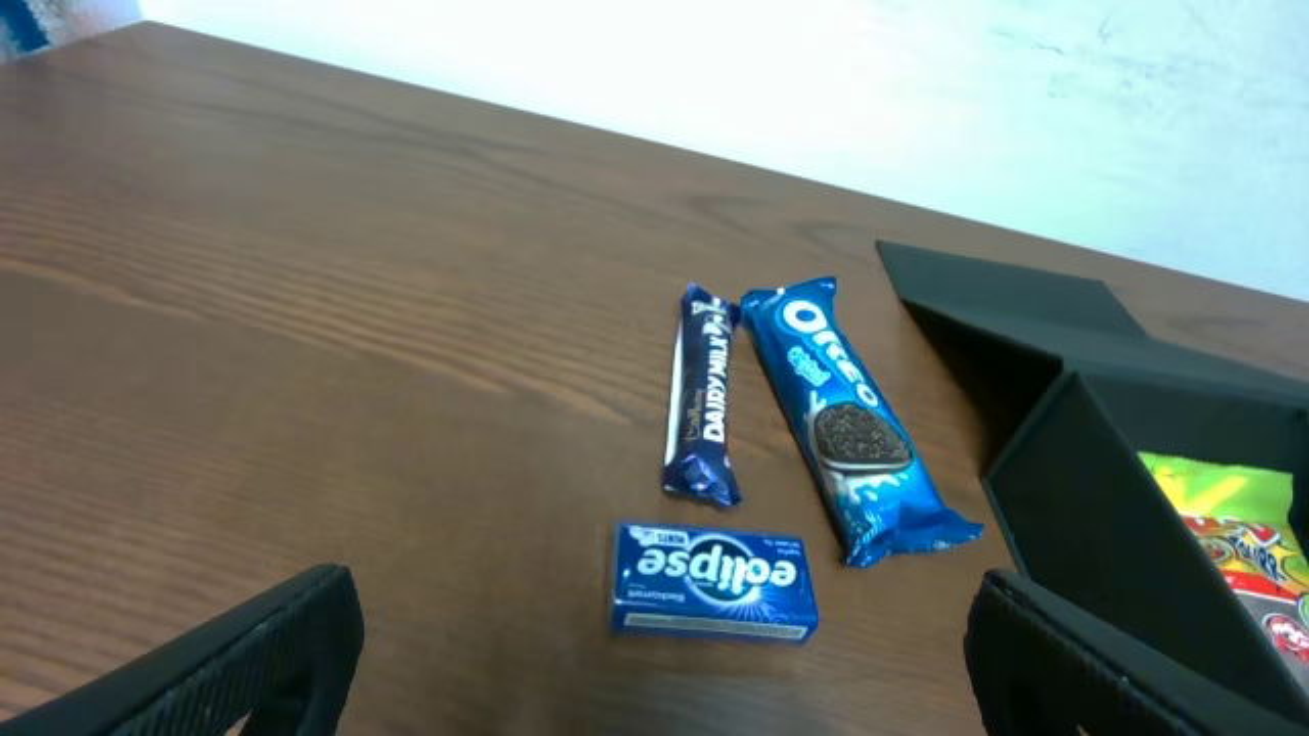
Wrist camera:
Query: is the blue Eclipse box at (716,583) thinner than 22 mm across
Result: No.
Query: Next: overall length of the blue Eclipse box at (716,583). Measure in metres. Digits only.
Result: 0.075
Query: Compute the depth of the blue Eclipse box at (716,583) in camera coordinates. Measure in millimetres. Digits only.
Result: 246
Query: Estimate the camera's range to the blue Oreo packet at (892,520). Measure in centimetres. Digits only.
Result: 27.0
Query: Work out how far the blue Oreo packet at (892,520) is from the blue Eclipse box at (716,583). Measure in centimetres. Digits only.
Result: 7.9
